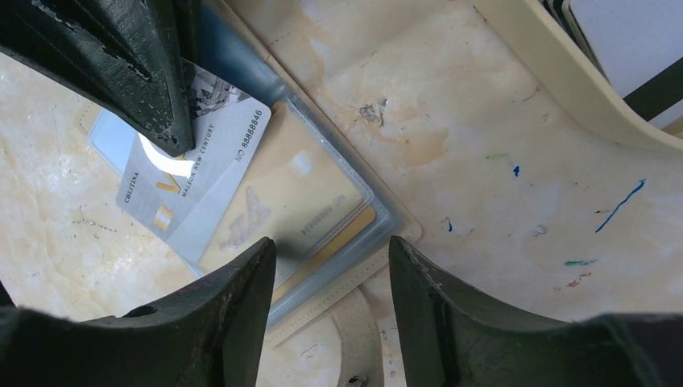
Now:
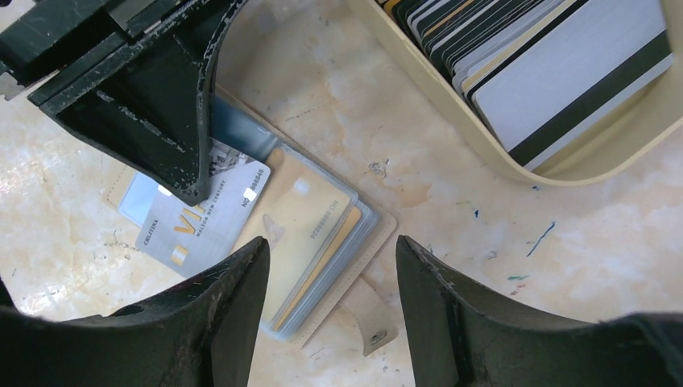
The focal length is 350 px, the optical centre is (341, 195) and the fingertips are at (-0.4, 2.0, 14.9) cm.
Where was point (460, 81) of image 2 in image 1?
out of view
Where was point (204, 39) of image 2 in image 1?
out of view
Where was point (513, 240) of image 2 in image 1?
[574, 209]
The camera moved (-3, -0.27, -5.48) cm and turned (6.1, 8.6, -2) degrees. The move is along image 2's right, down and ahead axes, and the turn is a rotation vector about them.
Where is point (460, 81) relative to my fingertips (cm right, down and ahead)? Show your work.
Match in image 1: out of view, so can't triangulate
Depth ≈ 16.6 cm
Right of the camera = (x - centre x) * depth / focal length = (460 - 341) * 16.6 / 350 = 5.6 cm
Down from the camera = (y - centre y) * depth / focal length = (81 - 195) * 16.6 / 350 = -5.4 cm
Offset = (right, down, depth) - fingertips = (5.6, -5.4, 16.6) - (-0.4, 2.0, 14.9) = (6.0, -7.4, 1.7) cm
Between the fingers? no
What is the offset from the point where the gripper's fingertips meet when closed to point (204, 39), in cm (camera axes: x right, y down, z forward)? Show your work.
Match in image 1: out of view, so can't triangulate
Depth ≈ 13.5 cm
Right of the camera = (x - centre x) * depth / focal length = (204 - 341) * 13.5 / 350 = -5.3 cm
Down from the camera = (y - centre y) * depth / focal length = (39 - 195) * 13.5 / 350 = -6.0 cm
Offset = (right, down, depth) - fingertips = (-5.3, -6.0, 13.5) - (-0.4, 2.0, 14.9) = (-4.9, -8.0, -1.4) cm
Between the fingers? no
